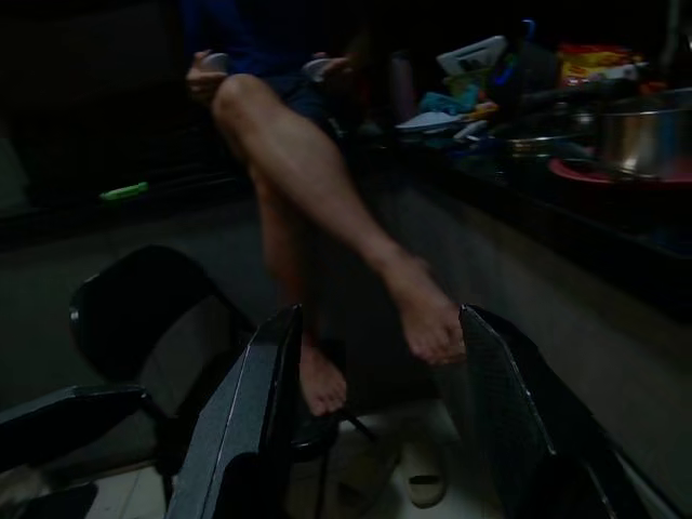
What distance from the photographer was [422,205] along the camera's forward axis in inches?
39.11

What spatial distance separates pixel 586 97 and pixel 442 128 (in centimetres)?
40.0

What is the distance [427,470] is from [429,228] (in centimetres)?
63.2

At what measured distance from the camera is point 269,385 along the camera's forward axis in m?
0.080

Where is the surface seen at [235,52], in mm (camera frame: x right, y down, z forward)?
(-277, -497, 1091)

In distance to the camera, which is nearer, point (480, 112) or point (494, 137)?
point (494, 137)

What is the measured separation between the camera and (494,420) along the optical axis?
0.289 ft

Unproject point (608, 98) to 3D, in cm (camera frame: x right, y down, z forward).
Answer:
(44.7, -26.4, 75.4)

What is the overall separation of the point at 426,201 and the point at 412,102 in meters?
0.540

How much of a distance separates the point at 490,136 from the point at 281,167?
1.313 ft

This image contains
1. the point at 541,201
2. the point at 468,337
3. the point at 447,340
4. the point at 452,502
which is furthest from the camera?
the point at 452,502

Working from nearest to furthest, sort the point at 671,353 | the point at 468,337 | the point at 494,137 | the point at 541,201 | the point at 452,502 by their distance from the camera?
1. the point at 468,337
2. the point at 671,353
3. the point at 541,201
4. the point at 494,137
5. the point at 452,502

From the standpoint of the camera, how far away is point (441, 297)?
2.060 feet

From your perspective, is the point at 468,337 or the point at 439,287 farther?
the point at 439,287

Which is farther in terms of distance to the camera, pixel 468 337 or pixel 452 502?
pixel 452 502

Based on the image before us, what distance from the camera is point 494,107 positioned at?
1107mm

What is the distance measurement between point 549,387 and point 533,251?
1.567ft

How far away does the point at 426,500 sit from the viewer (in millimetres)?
1076

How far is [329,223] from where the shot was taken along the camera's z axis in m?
0.724

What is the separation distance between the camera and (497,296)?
0.668m

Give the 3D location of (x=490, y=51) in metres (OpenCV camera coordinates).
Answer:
(0.395, -0.556, 1.215)

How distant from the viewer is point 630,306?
0.369 metres

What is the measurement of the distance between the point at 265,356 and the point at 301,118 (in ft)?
2.433
